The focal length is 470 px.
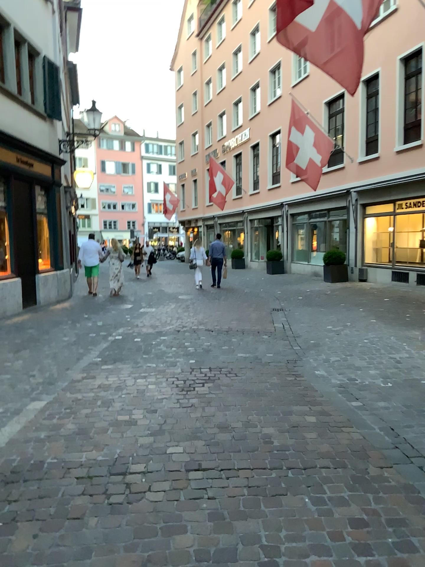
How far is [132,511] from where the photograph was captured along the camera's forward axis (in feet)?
7.87

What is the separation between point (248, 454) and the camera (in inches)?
120

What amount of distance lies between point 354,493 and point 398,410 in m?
1.50

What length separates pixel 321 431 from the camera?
3.41m

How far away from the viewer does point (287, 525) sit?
89.1 inches

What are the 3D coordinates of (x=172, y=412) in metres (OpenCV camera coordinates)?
(-0.32, 1.09, 3.84)

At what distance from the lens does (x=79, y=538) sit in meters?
2.21

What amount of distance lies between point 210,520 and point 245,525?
0.57 feet

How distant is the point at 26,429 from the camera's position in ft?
11.7

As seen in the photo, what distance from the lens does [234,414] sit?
378cm

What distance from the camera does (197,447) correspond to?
3.16 meters

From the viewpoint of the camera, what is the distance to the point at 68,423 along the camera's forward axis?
3.65m

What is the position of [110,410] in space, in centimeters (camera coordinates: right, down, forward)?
(-83, 109, 391)

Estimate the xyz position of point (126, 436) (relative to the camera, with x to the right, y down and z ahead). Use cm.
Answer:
(-61, 113, 338)
